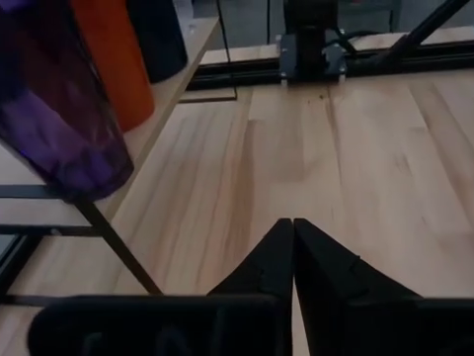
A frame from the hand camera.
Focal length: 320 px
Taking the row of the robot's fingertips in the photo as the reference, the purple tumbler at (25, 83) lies above it.
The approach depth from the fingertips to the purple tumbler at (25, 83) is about 9.0 centimeters.
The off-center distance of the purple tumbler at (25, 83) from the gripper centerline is 14.8 centimeters left.
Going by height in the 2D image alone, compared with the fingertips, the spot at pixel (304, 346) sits lower.
